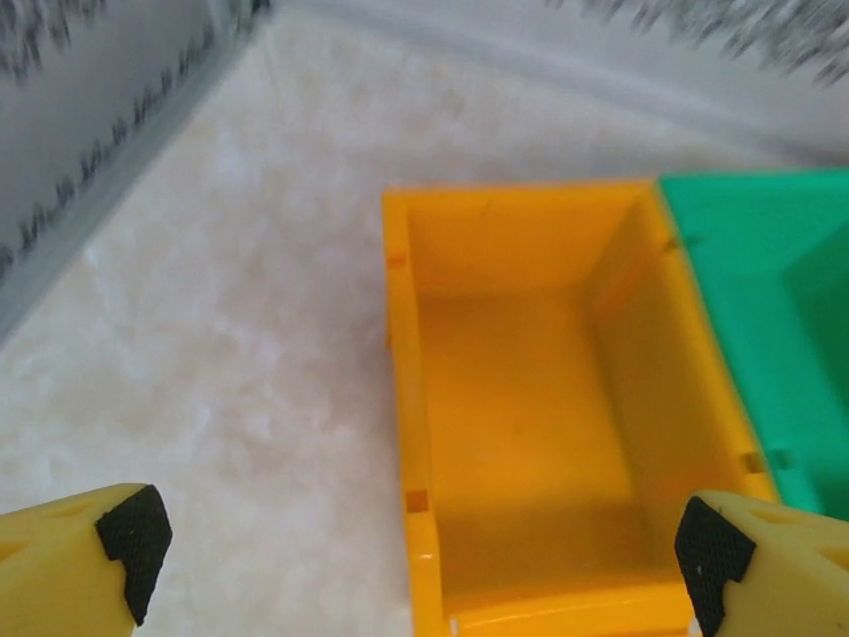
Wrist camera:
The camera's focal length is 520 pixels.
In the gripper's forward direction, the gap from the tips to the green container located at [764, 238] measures 7.5 in.
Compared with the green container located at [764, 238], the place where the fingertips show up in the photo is lower.
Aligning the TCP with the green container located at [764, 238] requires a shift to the right.
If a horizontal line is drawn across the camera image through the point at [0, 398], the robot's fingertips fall below it.
